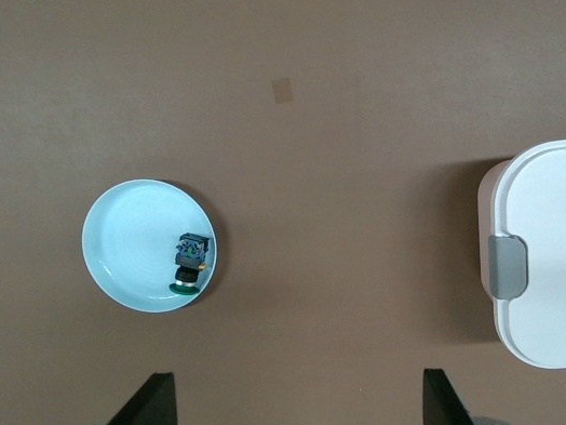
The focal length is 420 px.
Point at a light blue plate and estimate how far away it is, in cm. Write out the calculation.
Location: (134, 226)
Endpoints: (149, 180), (149, 311)
Apparent span = 311 - 180 = 131 px
Real span ≈ 18.4 cm
Depth = focal length · real span / apparent span = 420 · 18.4 / 131 = 59.0 cm
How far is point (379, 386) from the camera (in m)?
0.609
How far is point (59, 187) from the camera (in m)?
0.576
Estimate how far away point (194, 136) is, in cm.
55.6
